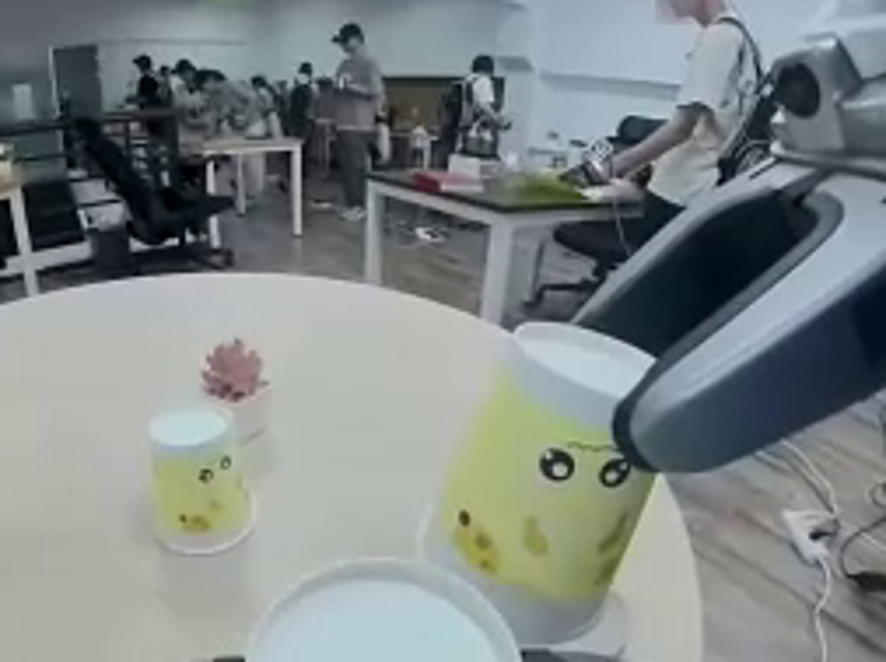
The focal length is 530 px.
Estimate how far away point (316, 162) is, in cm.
455.5
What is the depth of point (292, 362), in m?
0.594
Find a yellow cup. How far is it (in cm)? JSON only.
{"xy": [201, 506], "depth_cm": 32.4}
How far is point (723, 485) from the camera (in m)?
1.646
